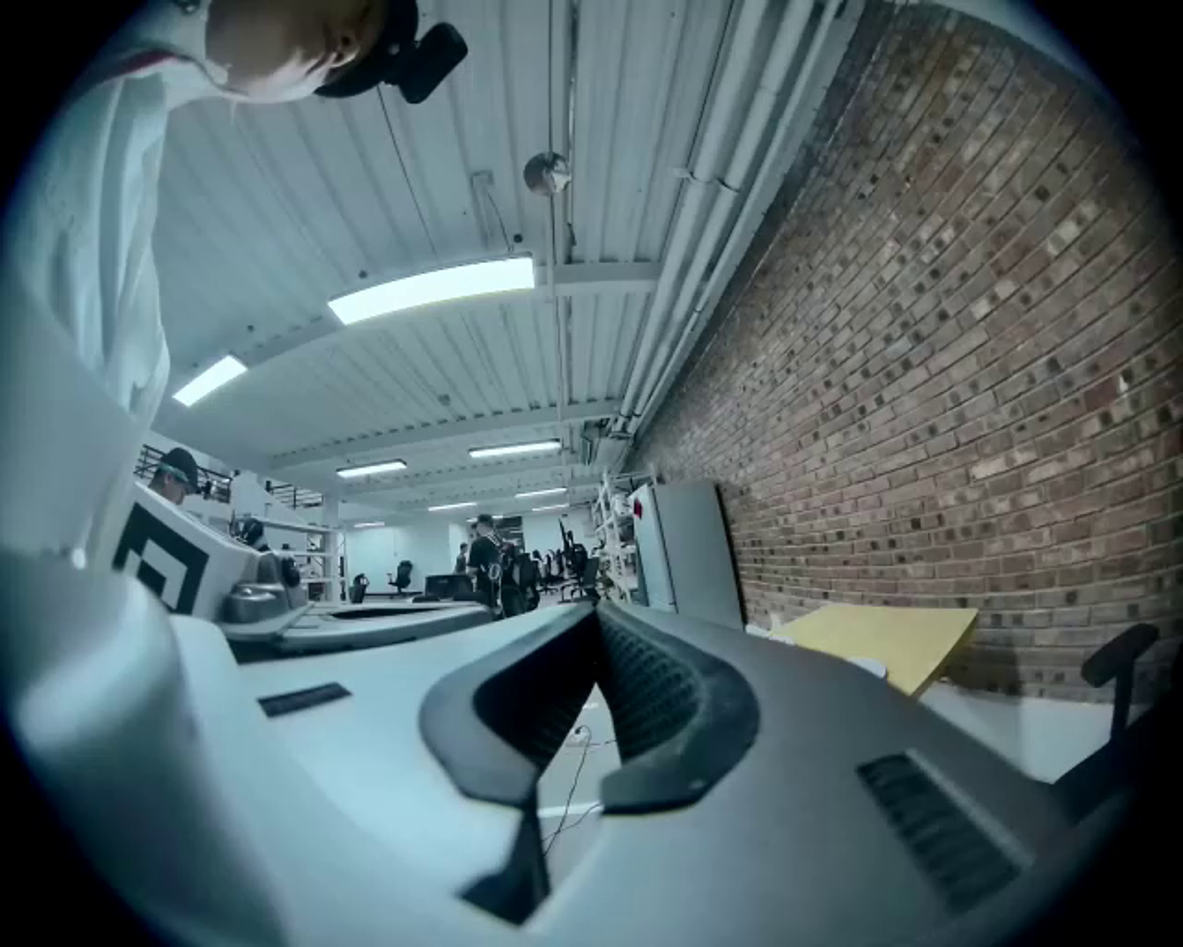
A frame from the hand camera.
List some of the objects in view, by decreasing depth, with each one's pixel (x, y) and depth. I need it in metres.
1. black office chair: [400, 581], 3.533 m
2. fluorescent ceiling light: [472, 280], 1.247 m

